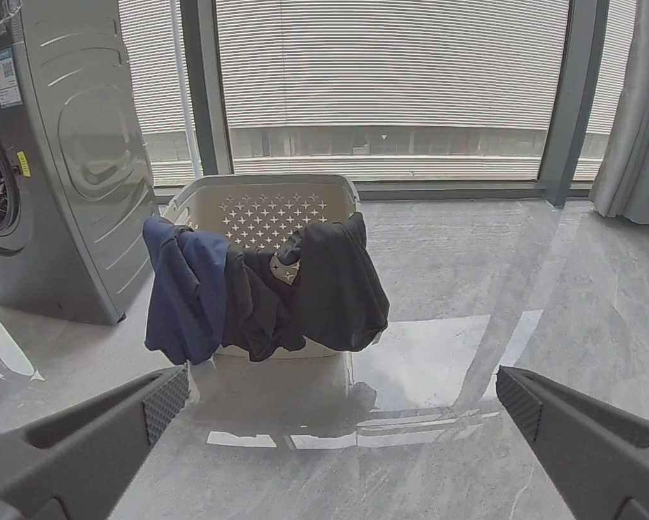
Q1. Pixel (50, 27) — depth? (in centimeters) Roughly is fine. Say it as you would aloud.
A1. Forty-four centimetres

Q2. What is the distance between the camera and pixel (476, 209)? (in centimeters) Roughly is fine. Say it as you would aloud.
A2. One hundred twenty-eight centimetres

Q3. For this image, determine the depth of pixel (585, 86). (in centimeters) Roughly is fine. Say it as you would aloud.
A3. Ninety-five centimetres

Q4. Is the separation between pixel (331, 122) and the camera under 50 centimetres?
A4. No

Q5. Please tell me whether pixel (615, 272) or pixel (355, 447) is farther from the camera.
A5. Pixel (615, 272)

Q6. Range to pixel (620, 252)? (in centimeters) Roughly is fine. Say it as you would aloud.
A6. Ninety-nine centimetres

